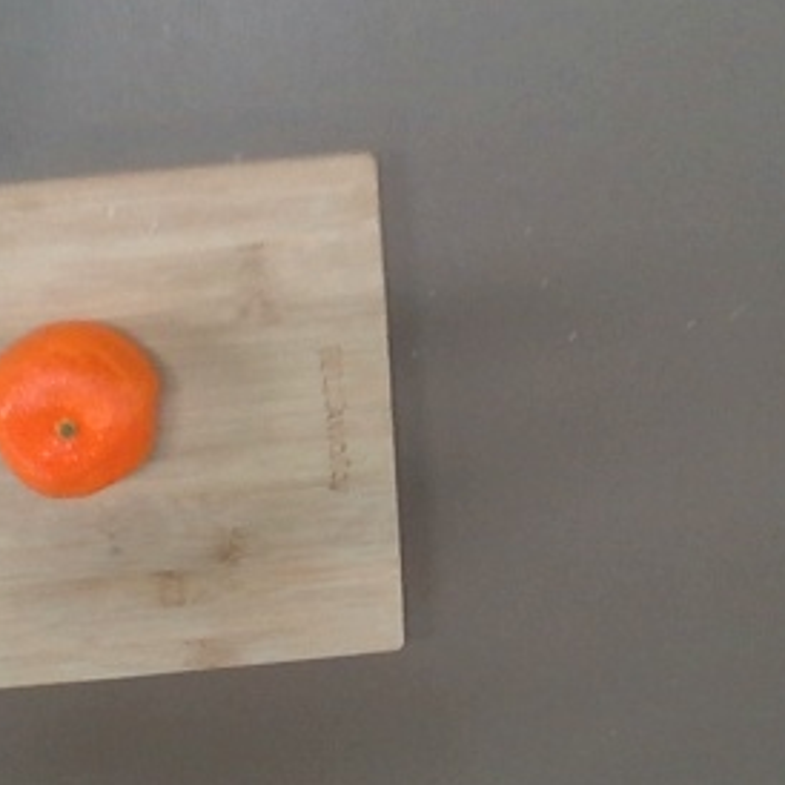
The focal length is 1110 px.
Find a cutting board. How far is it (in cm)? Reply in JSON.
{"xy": [250, 548], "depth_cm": 52.8}
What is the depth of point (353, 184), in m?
0.484
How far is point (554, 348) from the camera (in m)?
0.517
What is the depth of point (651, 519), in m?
0.542
